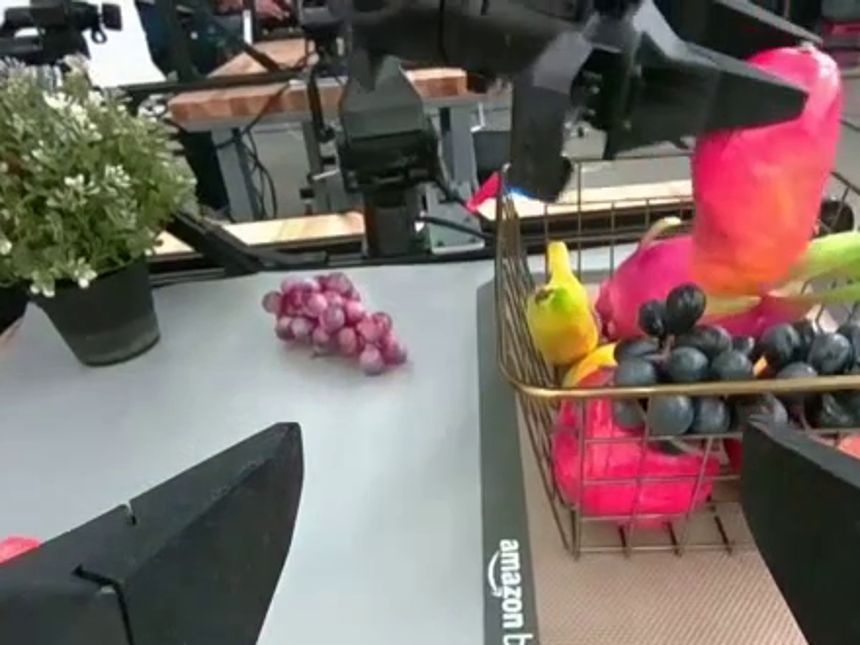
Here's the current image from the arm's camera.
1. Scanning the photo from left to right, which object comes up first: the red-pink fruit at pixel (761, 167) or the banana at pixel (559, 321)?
the banana
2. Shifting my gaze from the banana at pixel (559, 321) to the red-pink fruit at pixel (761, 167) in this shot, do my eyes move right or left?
right
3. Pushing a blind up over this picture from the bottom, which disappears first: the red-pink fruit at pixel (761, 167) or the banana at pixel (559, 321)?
the banana
